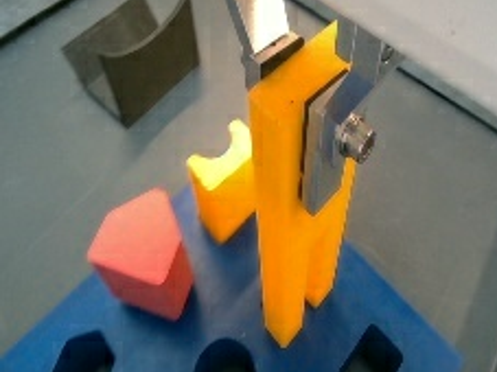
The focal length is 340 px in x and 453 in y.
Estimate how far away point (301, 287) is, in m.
0.20
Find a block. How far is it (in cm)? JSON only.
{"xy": [139, 252], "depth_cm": 20.9}
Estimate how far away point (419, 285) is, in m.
0.31
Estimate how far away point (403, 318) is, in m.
0.25
